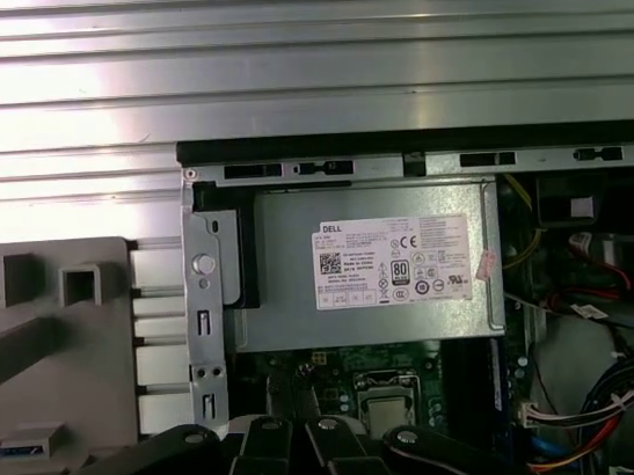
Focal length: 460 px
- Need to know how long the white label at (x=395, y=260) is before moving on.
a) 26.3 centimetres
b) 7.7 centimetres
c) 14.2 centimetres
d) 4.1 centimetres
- b
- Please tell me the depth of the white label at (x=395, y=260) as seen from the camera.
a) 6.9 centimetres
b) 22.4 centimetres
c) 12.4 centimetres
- b
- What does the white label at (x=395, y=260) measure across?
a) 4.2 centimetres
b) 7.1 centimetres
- a
